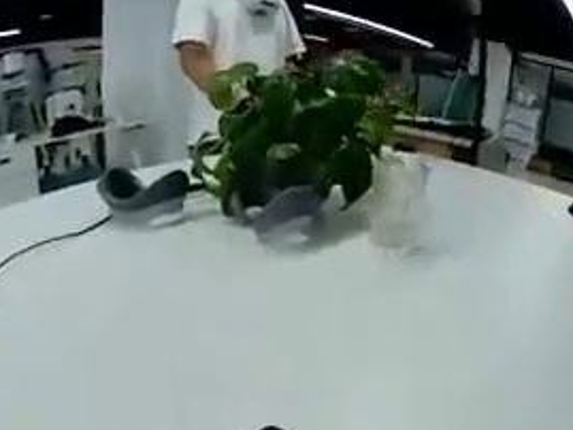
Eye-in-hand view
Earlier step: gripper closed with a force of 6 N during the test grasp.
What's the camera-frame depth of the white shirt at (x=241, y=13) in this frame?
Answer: Depth: 1528 mm.
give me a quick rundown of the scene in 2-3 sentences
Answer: A white tabletop fills most of the view, with a leafy green plant, a couple of grey objects and a whitish translucent item near its far side. A person in a white shirt stands behind the plant. The background looks like an indoor workspace with shelves and ceiling lights, and the image is a bit blurry.
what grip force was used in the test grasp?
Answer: 6 N
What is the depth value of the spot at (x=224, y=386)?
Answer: 339 mm.
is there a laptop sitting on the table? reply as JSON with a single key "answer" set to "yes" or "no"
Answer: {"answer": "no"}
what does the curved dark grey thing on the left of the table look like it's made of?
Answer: Probably plastic
